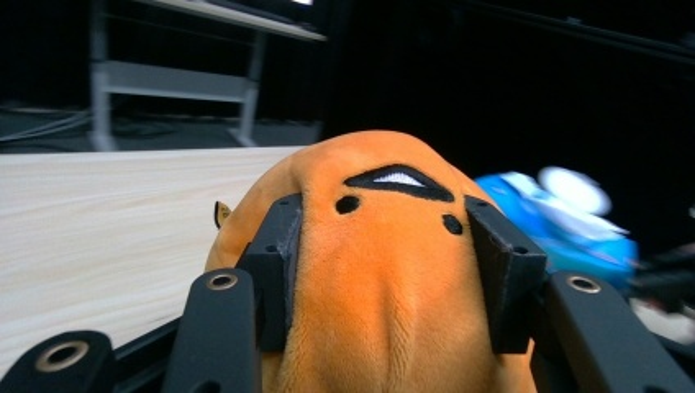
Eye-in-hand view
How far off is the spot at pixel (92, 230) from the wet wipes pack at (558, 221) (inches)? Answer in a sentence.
I'd say 18.4 inches.

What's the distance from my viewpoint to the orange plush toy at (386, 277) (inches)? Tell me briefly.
3.2 inches, roughly.

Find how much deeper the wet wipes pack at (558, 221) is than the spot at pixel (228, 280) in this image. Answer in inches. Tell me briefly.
Approximately 13.1 inches.

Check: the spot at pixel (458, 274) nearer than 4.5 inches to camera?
Yes.

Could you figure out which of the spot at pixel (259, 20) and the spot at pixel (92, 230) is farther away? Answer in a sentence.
The spot at pixel (259, 20) is the farther one.

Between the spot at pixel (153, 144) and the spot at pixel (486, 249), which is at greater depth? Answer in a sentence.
The spot at pixel (153, 144) is farther.

